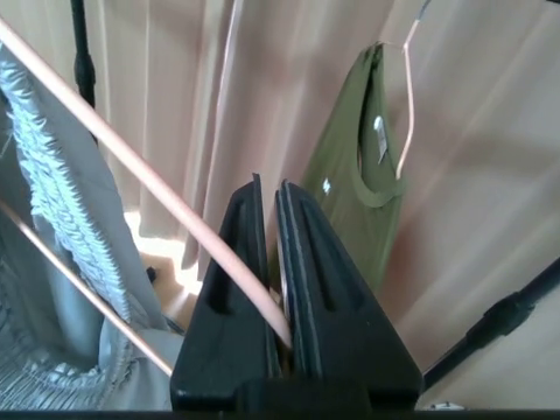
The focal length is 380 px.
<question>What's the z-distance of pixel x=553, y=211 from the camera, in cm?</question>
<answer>roughly 68 cm</answer>
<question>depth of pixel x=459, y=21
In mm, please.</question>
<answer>roughly 561 mm</answer>
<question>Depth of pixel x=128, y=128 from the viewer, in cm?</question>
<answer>roughly 104 cm</answer>
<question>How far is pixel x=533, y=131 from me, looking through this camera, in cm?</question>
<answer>roughly 61 cm</answer>
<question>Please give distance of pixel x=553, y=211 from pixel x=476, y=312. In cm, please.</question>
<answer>roughly 30 cm</answer>
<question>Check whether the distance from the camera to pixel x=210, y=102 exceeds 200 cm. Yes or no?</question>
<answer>no</answer>
